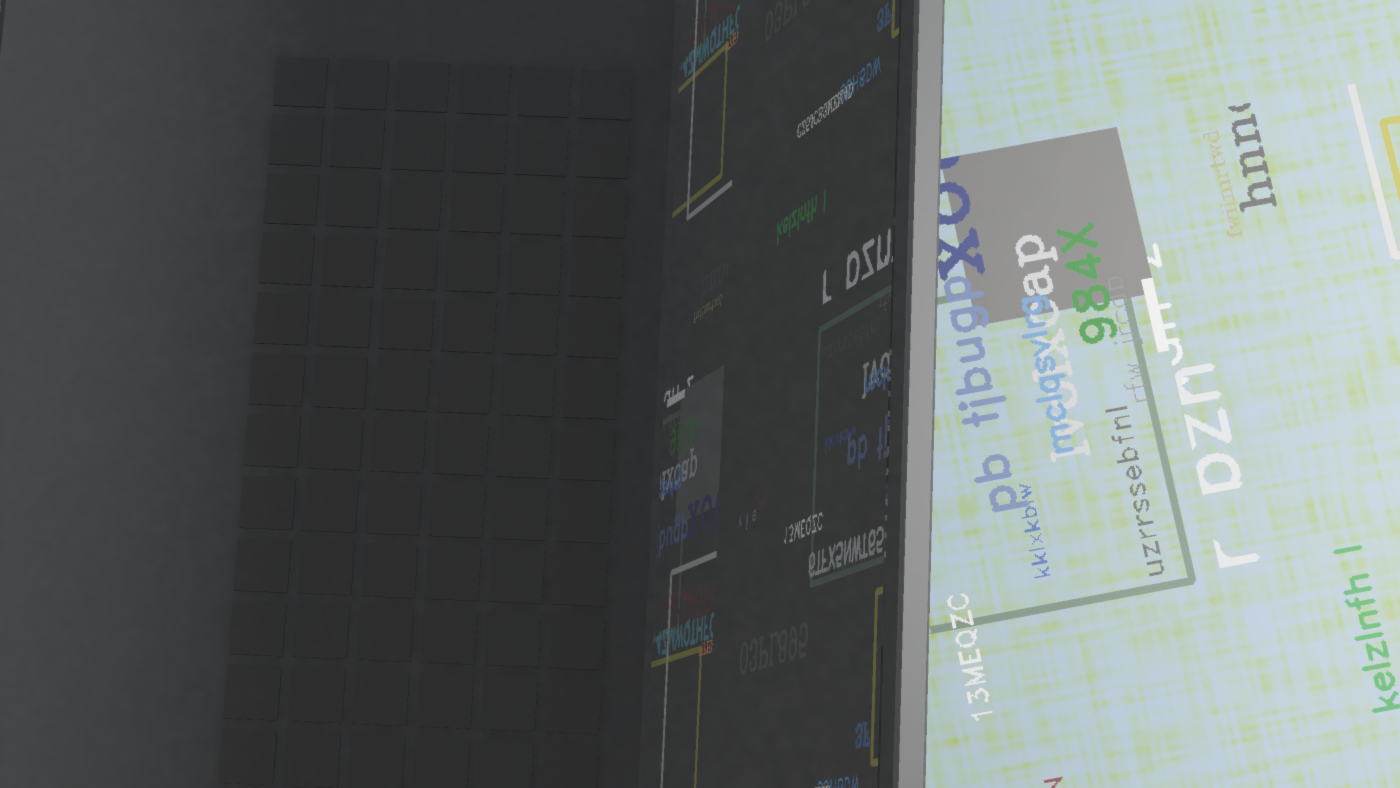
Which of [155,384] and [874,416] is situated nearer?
[874,416]

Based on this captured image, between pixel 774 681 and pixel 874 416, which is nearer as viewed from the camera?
pixel 874 416

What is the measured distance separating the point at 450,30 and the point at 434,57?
0.010m

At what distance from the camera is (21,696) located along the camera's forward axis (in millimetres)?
796

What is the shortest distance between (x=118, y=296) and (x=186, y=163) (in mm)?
47

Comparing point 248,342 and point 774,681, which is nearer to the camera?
point 774,681

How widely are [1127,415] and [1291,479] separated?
0.053 meters

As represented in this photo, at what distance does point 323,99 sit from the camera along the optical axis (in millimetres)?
835

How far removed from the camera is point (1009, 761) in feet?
2.638

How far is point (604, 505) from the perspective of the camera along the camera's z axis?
808 mm

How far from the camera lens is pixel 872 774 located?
61.8 cm

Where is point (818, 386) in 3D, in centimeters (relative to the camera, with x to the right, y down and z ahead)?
(3.0, -0.2, 68.1)

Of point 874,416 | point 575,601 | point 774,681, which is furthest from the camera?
point 575,601

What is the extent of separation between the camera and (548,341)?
2.685ft

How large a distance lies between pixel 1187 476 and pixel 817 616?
20.2 cm

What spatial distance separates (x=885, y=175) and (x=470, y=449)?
0.208 metres

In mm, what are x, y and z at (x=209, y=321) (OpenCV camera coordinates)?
(-150, -22, 821)

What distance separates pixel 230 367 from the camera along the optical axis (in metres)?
0.818

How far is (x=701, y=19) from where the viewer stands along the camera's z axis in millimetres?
813

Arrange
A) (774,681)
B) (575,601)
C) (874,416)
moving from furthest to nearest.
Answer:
1. (575,601)
2. (774,681)
3. (874,416)

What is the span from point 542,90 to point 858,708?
0.914 ft

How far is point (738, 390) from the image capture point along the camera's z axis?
0.741 meters

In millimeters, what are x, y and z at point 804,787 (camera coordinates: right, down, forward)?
(26, 96, 659)
